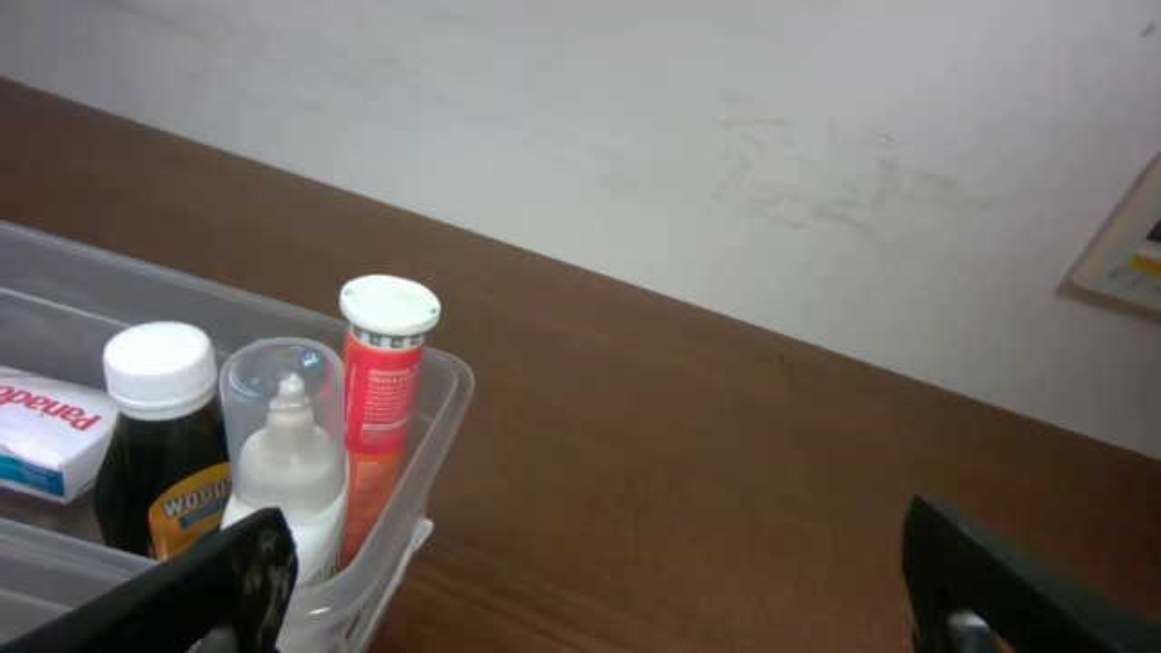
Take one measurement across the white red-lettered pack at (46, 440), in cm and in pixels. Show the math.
True size ≈ 5.3 cm
Opposite edges: (33, 493), (61, 381)
Apparent size = √((61 - 33)² + (493 - 381)²) = 115 px
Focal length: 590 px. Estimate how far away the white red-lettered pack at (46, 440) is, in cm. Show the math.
Depth = focal length × true size / apparent size = 590 × 5.3 / 115 = 27.2 cm
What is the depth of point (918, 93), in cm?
50.3
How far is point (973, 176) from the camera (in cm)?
51.9
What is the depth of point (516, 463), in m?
0.359
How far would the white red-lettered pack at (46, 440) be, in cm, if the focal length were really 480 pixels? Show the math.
Depth = focal length × true size / apparent size = 480 × 5.3 / 115 = 22.1 cm
